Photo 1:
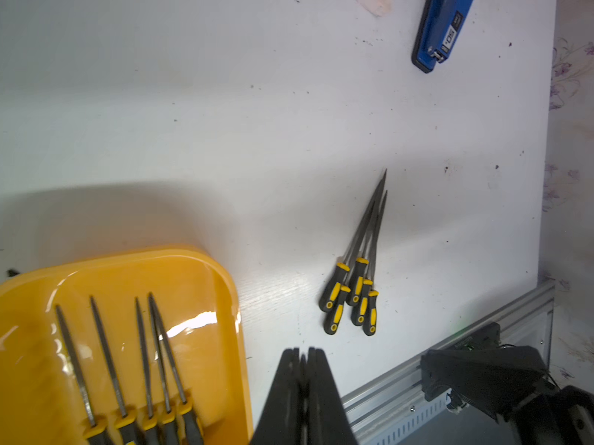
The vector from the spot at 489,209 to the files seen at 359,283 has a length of 29.6 centimeters.
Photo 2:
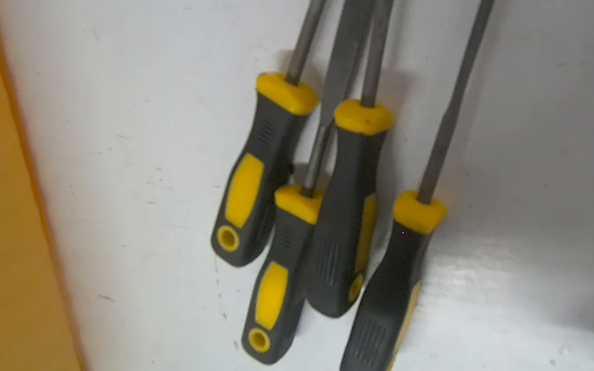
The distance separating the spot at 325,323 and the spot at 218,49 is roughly 9.2 centimeters.
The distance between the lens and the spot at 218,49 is 14.3 centimeters.
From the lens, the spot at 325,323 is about 15.2 centimeters away.
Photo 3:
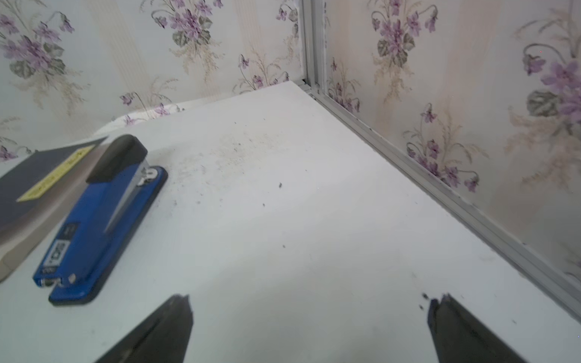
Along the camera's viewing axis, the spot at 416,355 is 16.8 centimeters out.
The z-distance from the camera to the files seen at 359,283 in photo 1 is 32.7 centimeters.
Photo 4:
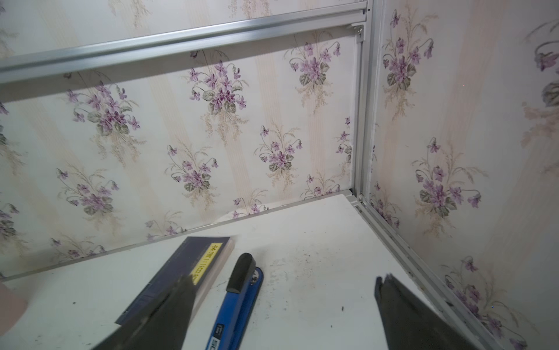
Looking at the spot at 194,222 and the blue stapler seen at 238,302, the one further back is the spot at 194,222.
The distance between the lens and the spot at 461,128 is 28.9 centimeters.
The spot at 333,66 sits 43.7 centimeters from the camera.
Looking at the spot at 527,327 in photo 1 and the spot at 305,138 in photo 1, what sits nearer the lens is the spot at 305,138 in photo 1.
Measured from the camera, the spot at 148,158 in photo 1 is 23.4 centimeters away.
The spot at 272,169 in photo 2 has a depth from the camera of 13.1 centimeters.
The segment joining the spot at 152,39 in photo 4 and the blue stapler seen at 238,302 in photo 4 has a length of 43.7 centimeters.
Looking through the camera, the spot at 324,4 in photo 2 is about 11.9 centimeters away.
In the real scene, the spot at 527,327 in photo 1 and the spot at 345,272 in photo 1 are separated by 52.4 centimeters, point to point.
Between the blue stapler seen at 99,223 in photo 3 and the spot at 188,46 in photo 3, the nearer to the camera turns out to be the blue stapler seen at 99,223 in photo 3.
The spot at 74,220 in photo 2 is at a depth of 20.6 centimeters.
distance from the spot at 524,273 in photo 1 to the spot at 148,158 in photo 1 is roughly 68.5 centimeters
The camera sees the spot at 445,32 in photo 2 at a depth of 10.5 centimeters.
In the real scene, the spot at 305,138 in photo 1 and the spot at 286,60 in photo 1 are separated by 7.8 centimeters, point to point.
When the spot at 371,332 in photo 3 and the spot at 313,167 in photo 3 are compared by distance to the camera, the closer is the spot at 371,332 in photo 3.
